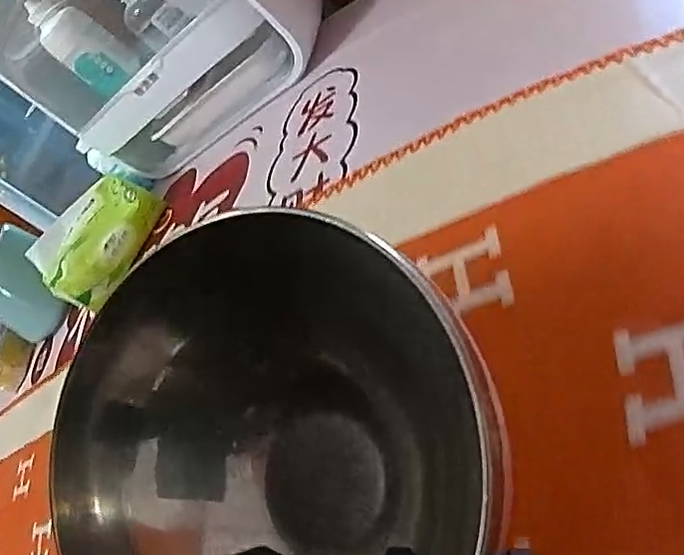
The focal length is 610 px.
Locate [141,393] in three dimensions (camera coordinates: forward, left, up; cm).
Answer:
(16.6, 5.8, -3.1)

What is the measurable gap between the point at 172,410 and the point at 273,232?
61 mm

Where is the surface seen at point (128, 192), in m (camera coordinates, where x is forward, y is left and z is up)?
(0.577, 0.212, 0.091)

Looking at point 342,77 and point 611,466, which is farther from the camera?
point 342,77

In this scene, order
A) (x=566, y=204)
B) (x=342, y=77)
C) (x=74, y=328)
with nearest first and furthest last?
(x=566, y=204) → (x=342, y=77) → (x=74, y=328)

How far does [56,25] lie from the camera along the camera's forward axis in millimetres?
532

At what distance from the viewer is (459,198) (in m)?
0.313

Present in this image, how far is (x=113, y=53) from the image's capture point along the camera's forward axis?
560mm

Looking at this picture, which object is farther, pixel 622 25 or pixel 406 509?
pixel 622 25

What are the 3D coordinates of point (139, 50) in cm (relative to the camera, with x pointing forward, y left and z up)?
(55.6, 20.5, 23.1)

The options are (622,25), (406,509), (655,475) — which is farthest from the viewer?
(622,25)

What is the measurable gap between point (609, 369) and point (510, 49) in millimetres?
244

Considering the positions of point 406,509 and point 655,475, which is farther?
point 655,475

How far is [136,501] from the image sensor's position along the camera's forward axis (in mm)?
162

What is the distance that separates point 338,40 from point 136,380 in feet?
1.544

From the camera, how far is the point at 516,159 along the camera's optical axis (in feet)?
0.990

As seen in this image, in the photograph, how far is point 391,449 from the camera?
0.526ft

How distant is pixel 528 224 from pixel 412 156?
0.365ft

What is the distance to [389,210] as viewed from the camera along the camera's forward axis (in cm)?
34.7

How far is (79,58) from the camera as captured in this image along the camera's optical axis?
1.822 feet

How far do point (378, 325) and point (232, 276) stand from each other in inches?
1.63

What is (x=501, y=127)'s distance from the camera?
1.064 feet

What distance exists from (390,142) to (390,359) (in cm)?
25.9
